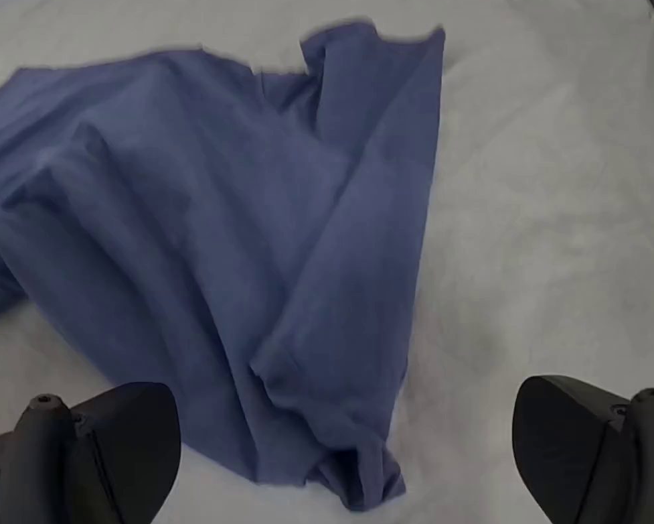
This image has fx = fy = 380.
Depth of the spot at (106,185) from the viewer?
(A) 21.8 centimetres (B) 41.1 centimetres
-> (A) 21.8 centimetres
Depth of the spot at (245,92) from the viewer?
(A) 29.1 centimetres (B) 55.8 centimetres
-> (A) 29.1 centimetres
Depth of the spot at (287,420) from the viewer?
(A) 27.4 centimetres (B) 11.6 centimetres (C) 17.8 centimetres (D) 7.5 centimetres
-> (C) 17.8 centimetres
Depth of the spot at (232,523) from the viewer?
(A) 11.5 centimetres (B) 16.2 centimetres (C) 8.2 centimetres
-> (B) 16.2 centimetres
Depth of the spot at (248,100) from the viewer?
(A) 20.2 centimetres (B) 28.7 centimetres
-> (B) 28.7 centimetres
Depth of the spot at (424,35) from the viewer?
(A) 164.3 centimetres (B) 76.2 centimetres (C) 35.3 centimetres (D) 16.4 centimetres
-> (C) 35.3 centimetres
